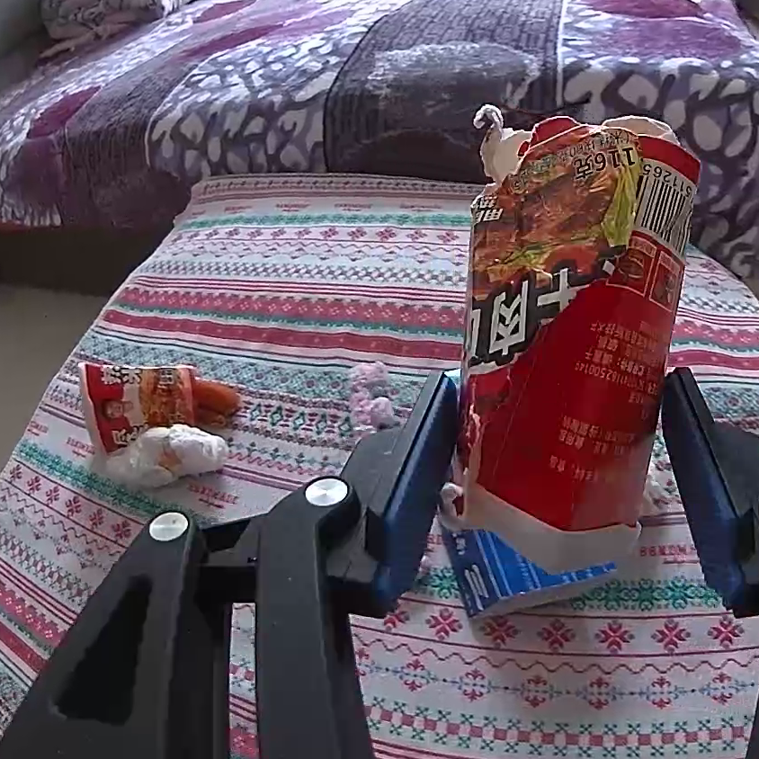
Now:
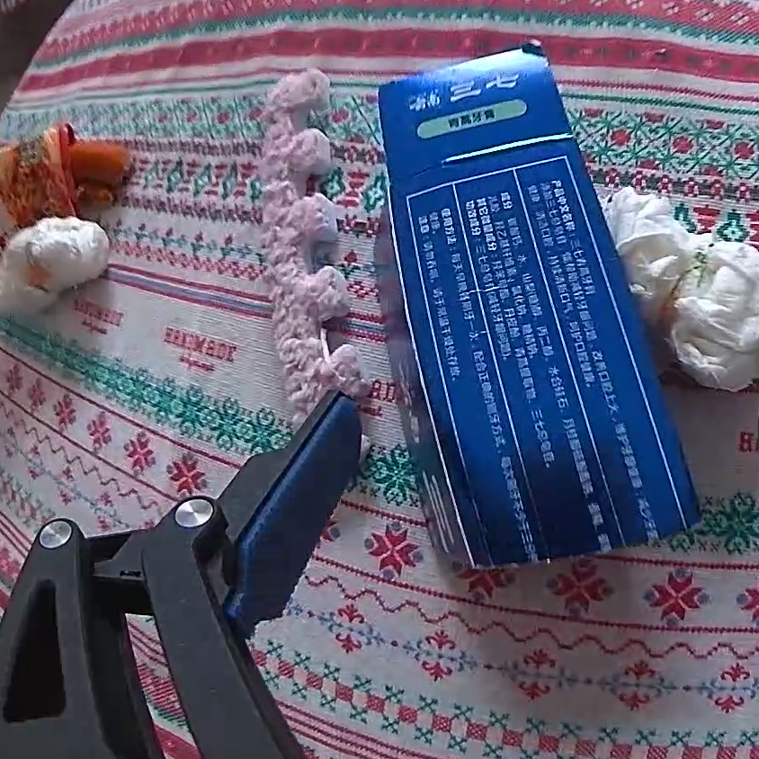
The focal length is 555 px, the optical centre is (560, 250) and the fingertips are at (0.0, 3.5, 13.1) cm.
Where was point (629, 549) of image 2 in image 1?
[583, 612]
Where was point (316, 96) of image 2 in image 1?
[383, 378]
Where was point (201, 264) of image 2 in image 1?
[304, 471]
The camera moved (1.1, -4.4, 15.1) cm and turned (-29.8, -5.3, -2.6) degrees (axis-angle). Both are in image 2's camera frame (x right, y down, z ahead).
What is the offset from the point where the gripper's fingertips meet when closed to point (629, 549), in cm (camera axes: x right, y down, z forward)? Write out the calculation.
In image 1: (583, 612)
Lens distortion: too large to triangulate
Depth by eye ~ 14.2 cm
Right of the camera ~ 2.0 cm
Down from the camera ~ 8.6 cm
Offset = (right, down, depth) - fingertips = (2.0, 8.6, 14.2) - (0.0, 3.5, 13.1) = (2.0, 5.1, 1.1) cm
Between the fingers? no
